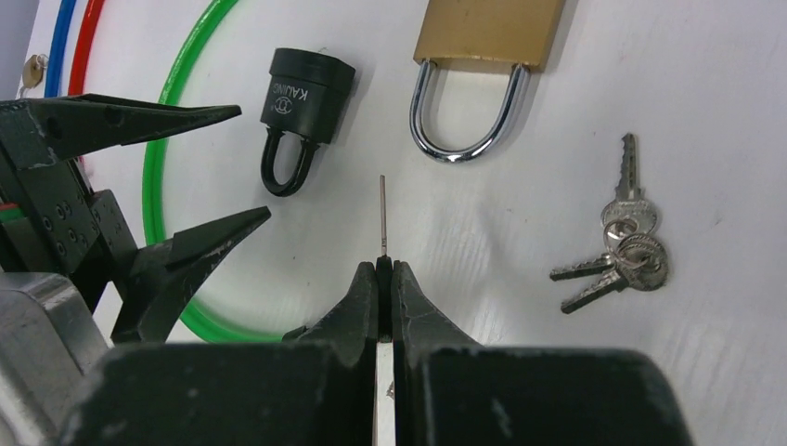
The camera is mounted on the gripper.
- If you measured from the camera, would the black padlock @ x=310, y=87 or the key @ x=632, y=211 be closer? Answer in a sentence.
- I'd say the key.
- Could you work out the distance between the black padlock @ x=310, y=87 and the key @ x=632, y=211? Measure in meters. Tell me briefly.
- About 0.173 m, straight-line.
- Measure the black padlock @ x=310, y=87 for me, longest side. Measure in meters. Tell me briefly.
- Looks like 0.088 m.
- How far does the camera sit from the brass padlock @ x=484, y=36? Measure in meters. Answer in a sentence.
- It's 0.188 m away.
